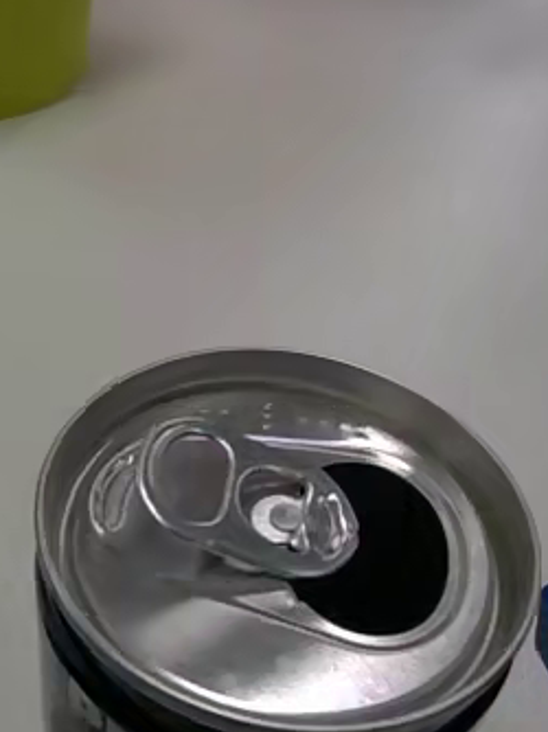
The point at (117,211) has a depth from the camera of 345 millimetres.
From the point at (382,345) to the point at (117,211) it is 124 millimetres.
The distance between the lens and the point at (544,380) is 293 millimetres.
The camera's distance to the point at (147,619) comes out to 80 millimetres.
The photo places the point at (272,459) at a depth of 97 millimetres.
